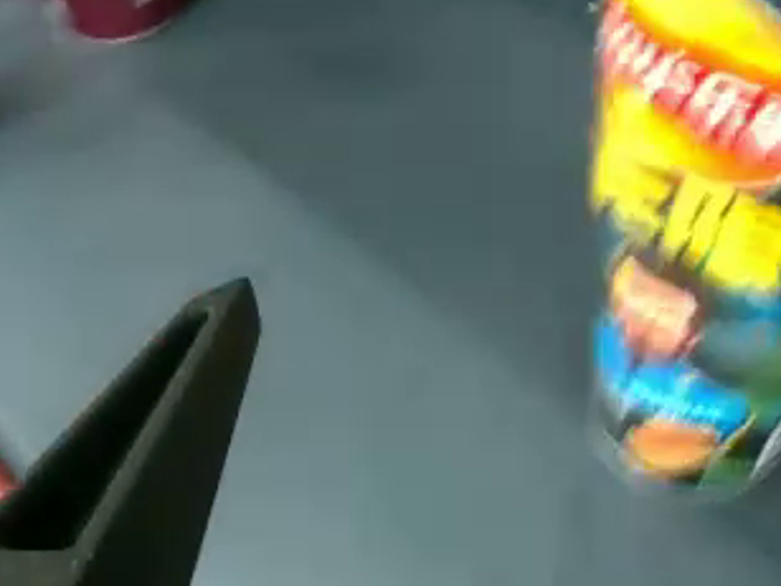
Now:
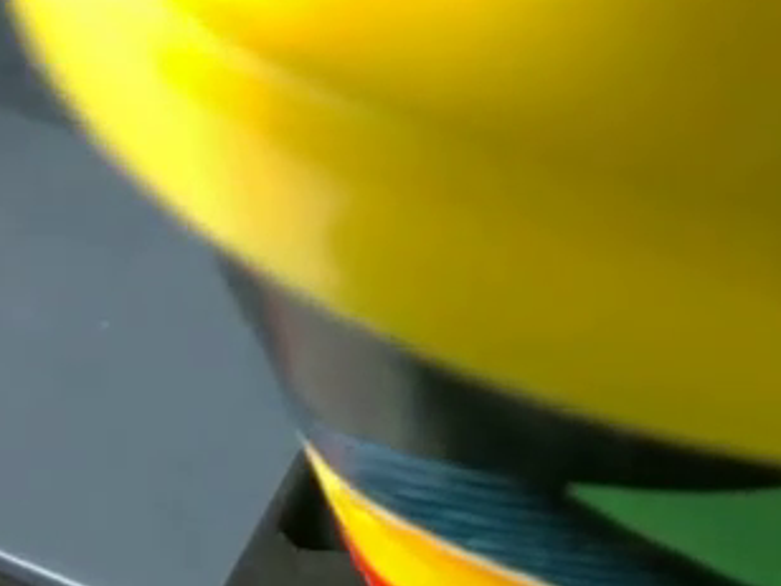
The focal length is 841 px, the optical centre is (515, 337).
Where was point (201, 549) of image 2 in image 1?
[191, 584]
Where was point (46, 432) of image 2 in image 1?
hidden
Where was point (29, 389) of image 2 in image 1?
hidden
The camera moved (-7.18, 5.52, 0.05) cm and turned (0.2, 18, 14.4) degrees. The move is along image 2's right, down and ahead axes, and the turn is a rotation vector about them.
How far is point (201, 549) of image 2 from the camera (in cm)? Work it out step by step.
Match in image 1: (191, 584)
Lens distortion: small
Without the rotation = (191, 584) rotated by (-0.2, -18, -14.4) degrees = (-71, 757)
Disparity in x = -71 - 201 = -272 px
Pixels from centre = -71 - 515 = -586 px
Depth = (focal length · move right - pixels from centre · move ahead) / disparity = (841 · (-7.18) - (-586) · 0.05) / (-272) = (-6038.38 - (-29.3)) / (-272) = -6009.08 / (-272) = 22.1 cm
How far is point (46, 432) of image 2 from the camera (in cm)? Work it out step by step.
Match in image 1: hidden, so can't triangulate
Depth ≈ 23.5 cm
